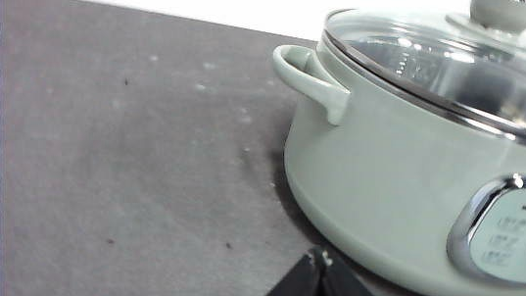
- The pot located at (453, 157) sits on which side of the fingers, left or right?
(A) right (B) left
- A
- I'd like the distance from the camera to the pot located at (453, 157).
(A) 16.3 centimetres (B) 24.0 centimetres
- B
